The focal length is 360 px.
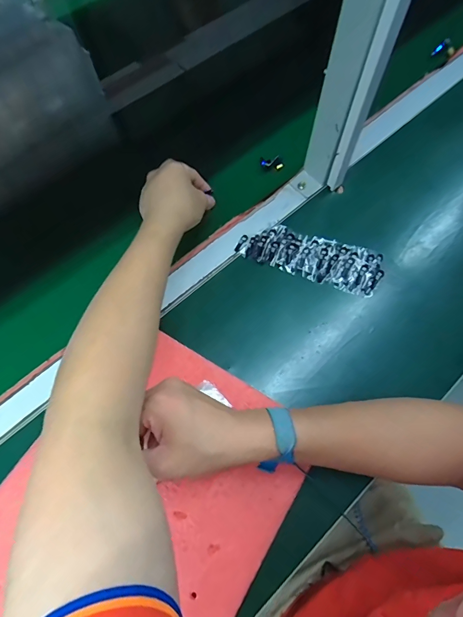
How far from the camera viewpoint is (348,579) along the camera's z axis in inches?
14.40

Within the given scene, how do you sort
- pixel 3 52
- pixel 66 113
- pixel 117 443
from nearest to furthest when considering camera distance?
pixel 117 443, pixel 3 52, pixel 66 113

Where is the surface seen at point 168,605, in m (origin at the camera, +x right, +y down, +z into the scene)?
(-0.032, 0.151, 0.180)

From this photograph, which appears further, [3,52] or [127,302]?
[3,52]

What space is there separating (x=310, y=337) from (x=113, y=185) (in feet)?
1.98

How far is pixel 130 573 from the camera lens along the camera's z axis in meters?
0.18

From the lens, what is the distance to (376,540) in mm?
457

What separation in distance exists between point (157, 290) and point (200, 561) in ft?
0.87

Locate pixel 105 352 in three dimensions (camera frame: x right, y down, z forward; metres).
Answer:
(-0.094, 0.033, 0.265)

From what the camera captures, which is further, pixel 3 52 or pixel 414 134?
pixel 414 134

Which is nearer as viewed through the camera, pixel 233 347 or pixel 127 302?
pixel 127 302

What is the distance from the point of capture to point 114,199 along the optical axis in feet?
2.68

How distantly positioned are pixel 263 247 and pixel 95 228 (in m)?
0.55

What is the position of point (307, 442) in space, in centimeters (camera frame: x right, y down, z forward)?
(7.1, 12.4, 33.0)

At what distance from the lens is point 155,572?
0.19 metres

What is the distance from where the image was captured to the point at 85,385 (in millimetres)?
247

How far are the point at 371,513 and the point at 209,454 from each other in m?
0.30

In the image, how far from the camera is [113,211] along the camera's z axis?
0.83 meters

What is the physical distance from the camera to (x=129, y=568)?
17.9cm

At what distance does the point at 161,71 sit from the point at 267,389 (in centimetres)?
59.2

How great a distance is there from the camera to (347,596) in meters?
0.34

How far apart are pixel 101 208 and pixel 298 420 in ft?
2.30

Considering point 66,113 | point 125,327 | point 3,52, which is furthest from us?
point 66,113
